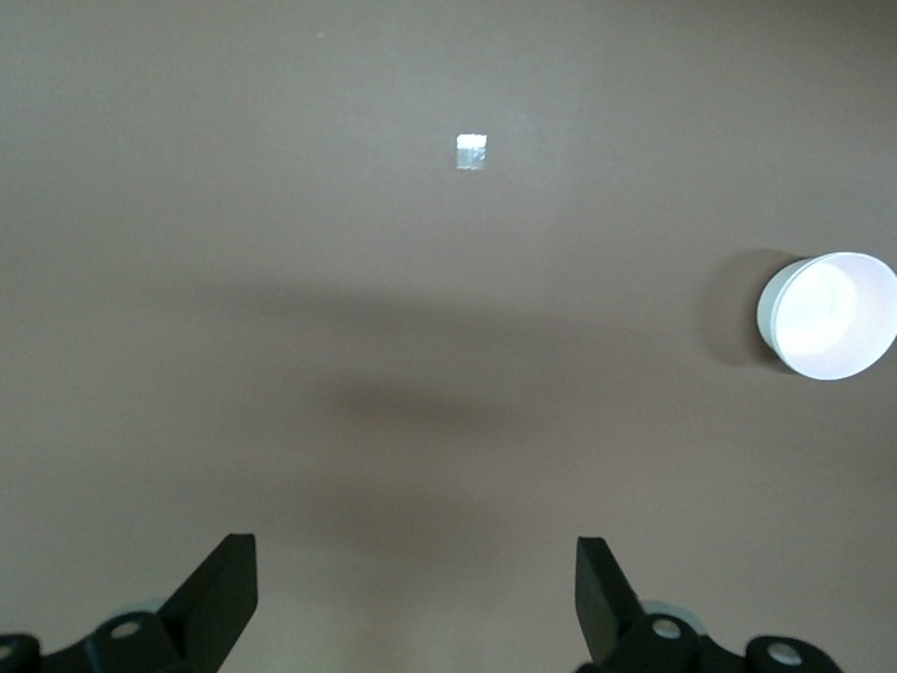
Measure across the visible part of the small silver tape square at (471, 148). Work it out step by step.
Physical size ≈ 3.2 cm
Opposite edges: (471, 133), (471, 170)
Size in pixels = 170 − 133 = 37 px
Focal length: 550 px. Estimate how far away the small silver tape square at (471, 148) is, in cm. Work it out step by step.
Distance = focal length × physical size ÷ size in pixels = 550 × 3.2 ÷ 37 = 47.6 cm
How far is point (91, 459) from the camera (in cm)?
56.1
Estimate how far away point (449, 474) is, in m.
0.576
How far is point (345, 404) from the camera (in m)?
0.552
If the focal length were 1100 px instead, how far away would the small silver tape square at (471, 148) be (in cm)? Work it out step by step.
Distance = focal length × physical size ÷ size in pixels = 1100 × 3.2 ÷ 37 = 95.1 cm
